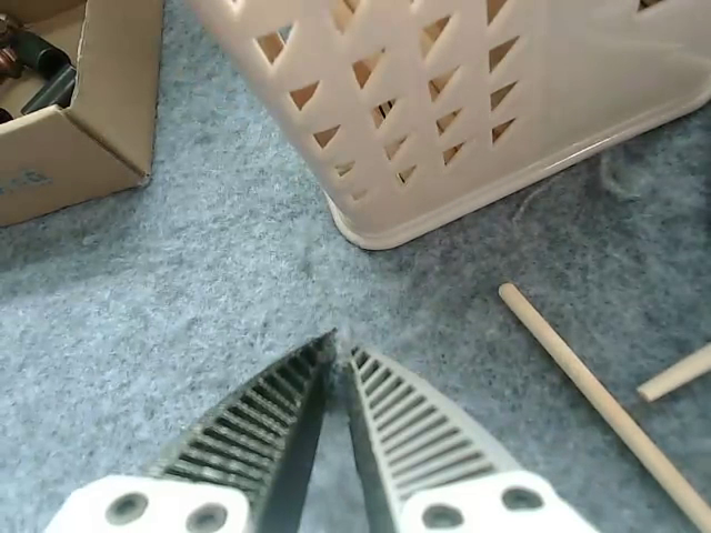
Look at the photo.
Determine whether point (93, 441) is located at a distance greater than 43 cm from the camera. nope
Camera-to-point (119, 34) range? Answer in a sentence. The depth is 22.7 cm.
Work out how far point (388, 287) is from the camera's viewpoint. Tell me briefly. Depth: 17.6 cm.
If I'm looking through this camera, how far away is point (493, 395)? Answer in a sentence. I'd estimate 15.3 cm.
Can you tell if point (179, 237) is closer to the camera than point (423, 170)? nope
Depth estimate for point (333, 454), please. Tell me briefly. About 16.0 cm from the camera.
